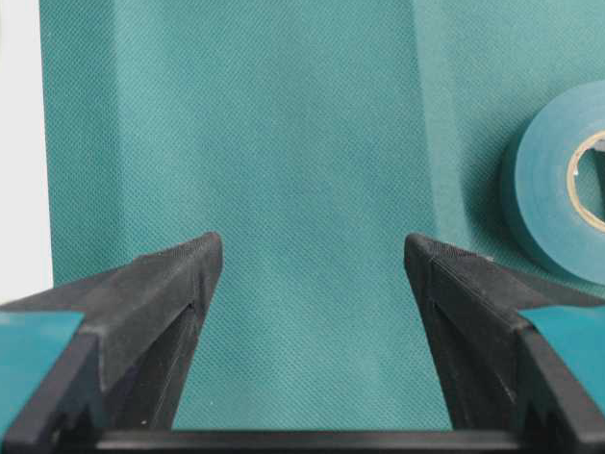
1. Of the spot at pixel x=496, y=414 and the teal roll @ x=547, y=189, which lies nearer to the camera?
the spot at pixel x=496, y=414
